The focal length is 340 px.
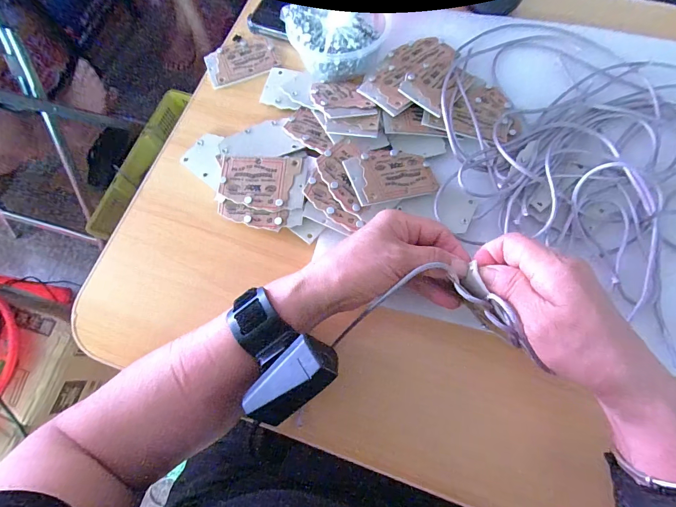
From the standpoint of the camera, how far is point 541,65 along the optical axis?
386 mm

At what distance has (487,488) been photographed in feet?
0.928

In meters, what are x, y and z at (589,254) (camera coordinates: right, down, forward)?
(0.222, 0.001, 0.310)

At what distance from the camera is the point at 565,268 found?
8.26 inches

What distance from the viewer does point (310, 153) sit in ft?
1.148

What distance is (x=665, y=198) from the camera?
0.327m

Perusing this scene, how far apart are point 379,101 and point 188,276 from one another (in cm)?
25.5

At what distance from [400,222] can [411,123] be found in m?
0.139

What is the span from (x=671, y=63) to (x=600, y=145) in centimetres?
14.1

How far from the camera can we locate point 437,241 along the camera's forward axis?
0.271 metres

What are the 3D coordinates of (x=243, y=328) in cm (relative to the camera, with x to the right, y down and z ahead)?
(-6.8, 5.4, 24.3)

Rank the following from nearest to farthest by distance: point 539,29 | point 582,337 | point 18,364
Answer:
point 582,337
point 539,29
point 18,364

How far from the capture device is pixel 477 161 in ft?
1.103

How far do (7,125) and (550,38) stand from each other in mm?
1252

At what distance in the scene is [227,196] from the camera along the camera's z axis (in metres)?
0.330

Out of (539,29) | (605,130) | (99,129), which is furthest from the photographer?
(99,129)

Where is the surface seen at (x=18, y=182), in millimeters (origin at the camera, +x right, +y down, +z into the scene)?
(-985, -218, 1028)

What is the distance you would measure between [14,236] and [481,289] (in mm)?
1406

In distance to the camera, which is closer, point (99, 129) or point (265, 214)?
point (265, 214)

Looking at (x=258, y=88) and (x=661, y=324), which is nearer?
(x=661, y=324)

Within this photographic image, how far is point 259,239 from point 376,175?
0.126m

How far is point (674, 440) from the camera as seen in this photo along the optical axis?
195 mm
